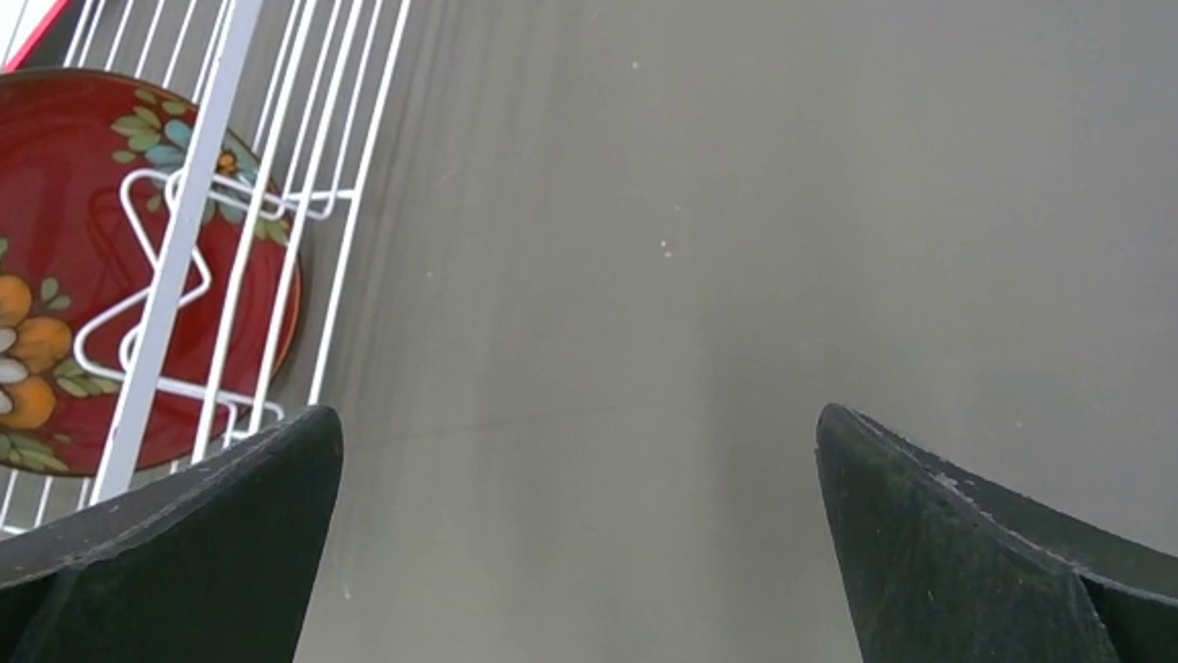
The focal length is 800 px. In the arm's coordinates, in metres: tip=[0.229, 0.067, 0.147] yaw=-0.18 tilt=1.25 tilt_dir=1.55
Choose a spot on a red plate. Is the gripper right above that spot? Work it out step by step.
Red plate: pixel (39, 142)
Going straight down, the gripper lands at: (759, 499)
Offset right in the image ≈ -0.236 m
Offset up in the image ≈ 0.131 m
Image right, in the arm's axes = (cos(yaw), sin(yaw)) = (cos(-0.18), sin(-0.18)) = (0.984, -0.179)
Image up, in the arm's axes = (-sin(yaw), cos(yaw)) = (0.179, 0.984)
Move = offset right × image right + offset up × image up = -0.236 × (0.984, -0.179) + 0.131 × (0.179, 0.984) = (-0.209, 0.171) m
Target = tip + move = (0.229, 0.067) + (-0.209, 0.171) = (0.020, 0.238) m
Distance to move = √((-0.209)² + 0.171²) = 0.270 m
Lined up (within 0.02 m)? 0.270 ≥ 0.02, so no
